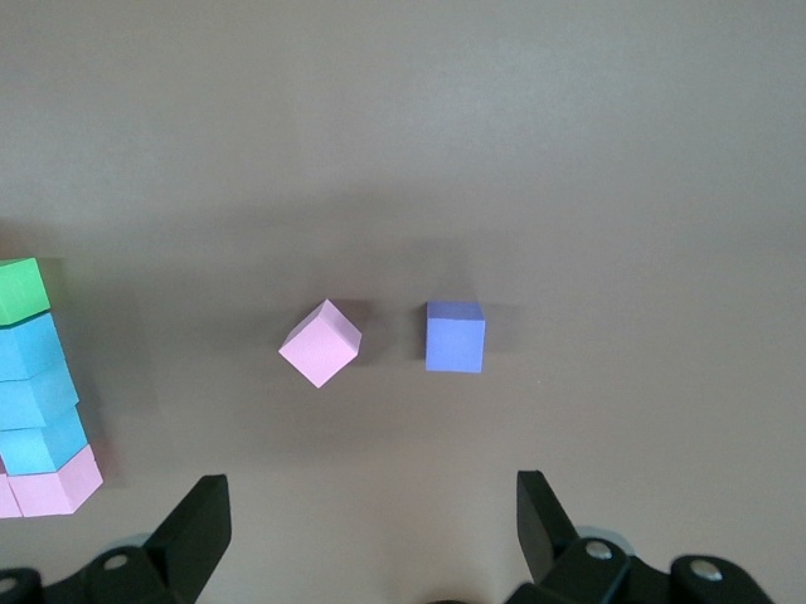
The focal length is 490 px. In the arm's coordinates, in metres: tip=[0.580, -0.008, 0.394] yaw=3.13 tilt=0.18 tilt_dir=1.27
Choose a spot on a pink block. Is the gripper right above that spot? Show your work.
Pink block: pixel (325, 340)
Going straight down, the gripper lands at: (411, 254)
Offset right in the image ≈ -0.088 m
Offset up in the image ≈ -0.079 m
Image right, in the arm's axes = (cos(yaw), sin(yaw)) = (cos(3.13), sin(3.13)) = (-1.000, 0.012)
Image up, in the arm's axes = (-sin(yaw), cos(yaw)) = (-0.012, -1.000)
Move = offset right * image right + offset up * image up = -0.088 * (-1.000, 0.012) + (-0.079) * (-0.012, -1.000) = (0.089, 0.078) m
Goal = tip + move = (0.580, -0.008) + (0.089, 0.078) = (0.669, 0.070) m
Distance to move = sqrt(0.089^2 + 0.078^2) = 0.118 m
Lined up (within 0.02 m)? 0.118 >= 0.02, so no
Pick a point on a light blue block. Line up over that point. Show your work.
Light blue block: pixel (455, 332)
Going straight down, the gripper lands at: (411, 254)
Offset right in the image ≈ 0.047 m
Offset up in the image ≈ -0.072 m
Image right, in the arm's axes = (cos(yaw), sin(yaw)) = (cos(3.13), sin(3.13)) = (-1.000, 0.012)
Image up, in the arm's axes = (-sin(yaw), cos(yaw)) = (-0.012, -1.000)
Move = offset right * image right + offset up * image up = 0.047 * (-1.000, 0.012) + (-0.072) * (-0.012, -1.000) = (-0.046, 0.073) m
Goal = tip + move = (0.580, -0.008) + (-0.046, 0.073) = (0.534, 0.065) m
Distance to move = sqrt((-0.046)^2 + 0.073^2) = 0.086 m
Already lined up (within 0.02 m)? 0.086 >= 0.02, so no
